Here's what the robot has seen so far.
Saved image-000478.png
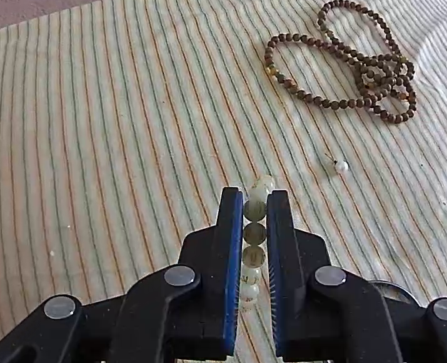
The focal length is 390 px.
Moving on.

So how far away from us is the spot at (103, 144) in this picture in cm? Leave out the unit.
23.6

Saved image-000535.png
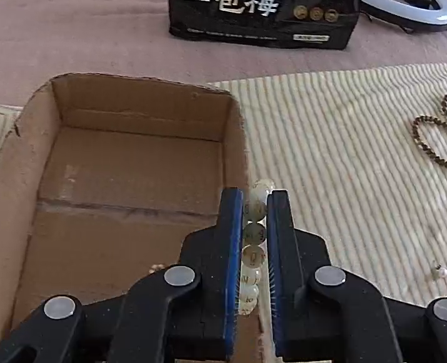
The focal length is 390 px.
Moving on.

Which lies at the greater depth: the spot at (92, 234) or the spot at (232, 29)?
spot at (232, 29)

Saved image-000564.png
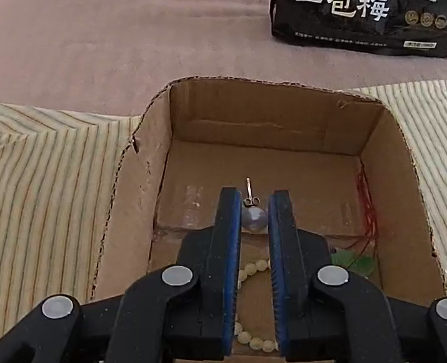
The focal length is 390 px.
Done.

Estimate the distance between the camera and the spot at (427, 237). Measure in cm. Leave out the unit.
19.9

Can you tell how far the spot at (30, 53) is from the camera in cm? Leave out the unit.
36.8

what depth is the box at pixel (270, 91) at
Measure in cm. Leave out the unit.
26.3

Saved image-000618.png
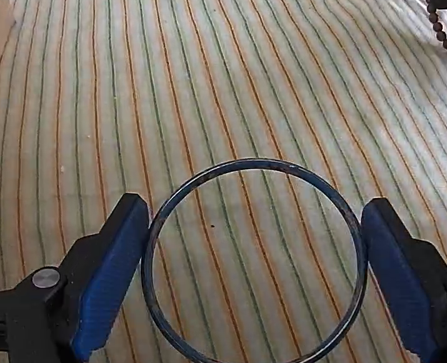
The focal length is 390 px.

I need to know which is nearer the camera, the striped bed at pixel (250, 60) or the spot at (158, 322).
spot at (158, 322)

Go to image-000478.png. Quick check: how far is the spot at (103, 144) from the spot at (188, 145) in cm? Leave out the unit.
5.4

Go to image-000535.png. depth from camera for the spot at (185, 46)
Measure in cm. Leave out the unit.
43.4

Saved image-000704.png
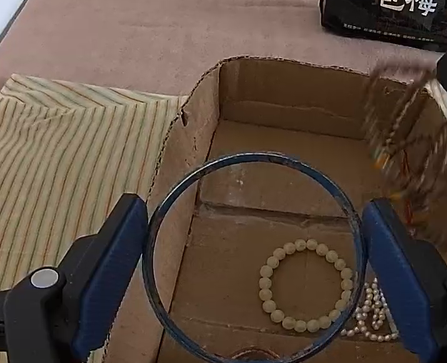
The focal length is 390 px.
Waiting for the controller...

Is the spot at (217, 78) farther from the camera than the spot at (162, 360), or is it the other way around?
spot at (217, 78)

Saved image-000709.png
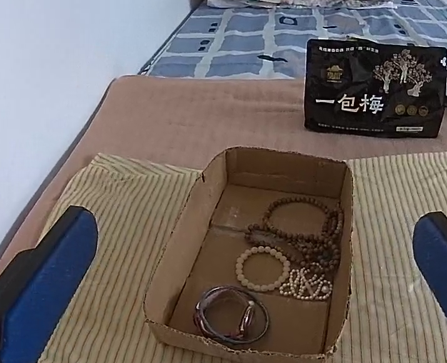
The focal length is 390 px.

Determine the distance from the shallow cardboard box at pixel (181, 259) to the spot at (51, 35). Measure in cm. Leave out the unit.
40.4

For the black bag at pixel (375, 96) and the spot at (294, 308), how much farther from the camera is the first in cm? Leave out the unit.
19.2

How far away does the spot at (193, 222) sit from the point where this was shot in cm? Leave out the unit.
43.5

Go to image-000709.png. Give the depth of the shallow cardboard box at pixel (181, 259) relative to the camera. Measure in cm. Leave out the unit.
40.7

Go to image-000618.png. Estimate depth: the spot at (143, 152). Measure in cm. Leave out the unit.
16.2

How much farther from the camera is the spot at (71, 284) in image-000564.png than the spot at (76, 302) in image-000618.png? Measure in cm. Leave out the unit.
15.6

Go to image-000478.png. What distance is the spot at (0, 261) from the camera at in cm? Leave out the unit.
19.4

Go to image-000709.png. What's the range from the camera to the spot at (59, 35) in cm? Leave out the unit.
56.2

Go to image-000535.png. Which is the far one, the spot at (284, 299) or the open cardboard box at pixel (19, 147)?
open cardboard box at pixel (19, 147)

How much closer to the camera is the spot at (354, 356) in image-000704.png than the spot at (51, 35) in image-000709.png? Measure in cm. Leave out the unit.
33.7

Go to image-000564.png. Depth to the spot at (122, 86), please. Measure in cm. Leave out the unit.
34.6

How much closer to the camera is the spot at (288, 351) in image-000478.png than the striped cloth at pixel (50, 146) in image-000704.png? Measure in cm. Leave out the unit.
21.7

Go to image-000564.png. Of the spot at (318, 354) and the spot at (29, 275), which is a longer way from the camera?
spot at (29, 275)

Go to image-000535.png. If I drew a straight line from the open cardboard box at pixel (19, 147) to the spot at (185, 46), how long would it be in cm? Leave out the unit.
24.2

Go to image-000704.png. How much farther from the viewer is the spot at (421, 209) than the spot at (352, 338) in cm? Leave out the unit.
3.6

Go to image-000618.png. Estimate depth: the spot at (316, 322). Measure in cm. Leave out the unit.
13.4

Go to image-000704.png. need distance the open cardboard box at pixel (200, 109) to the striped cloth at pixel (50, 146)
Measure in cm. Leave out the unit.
13.1

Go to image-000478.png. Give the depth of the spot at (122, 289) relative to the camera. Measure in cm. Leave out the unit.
19.9

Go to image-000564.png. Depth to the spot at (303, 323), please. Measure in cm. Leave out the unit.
7.5

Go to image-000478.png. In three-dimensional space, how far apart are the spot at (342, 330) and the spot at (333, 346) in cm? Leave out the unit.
0.5

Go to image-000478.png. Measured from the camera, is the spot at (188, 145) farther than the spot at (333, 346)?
yep

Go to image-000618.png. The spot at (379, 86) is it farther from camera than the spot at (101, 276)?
yep

